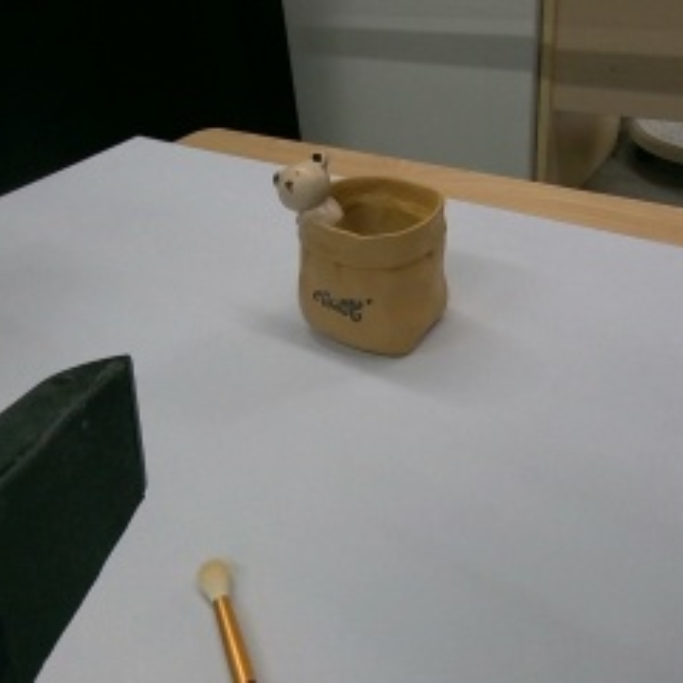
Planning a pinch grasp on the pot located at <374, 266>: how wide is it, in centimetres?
roughly 7.5 centimetres
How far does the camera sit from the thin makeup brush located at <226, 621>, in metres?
I'd estimate 0.224 metres.
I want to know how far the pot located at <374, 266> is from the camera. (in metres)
About 0.305 metres.
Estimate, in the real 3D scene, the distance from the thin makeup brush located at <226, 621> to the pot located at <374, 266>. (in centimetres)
Approximately 17.0 centimetres.
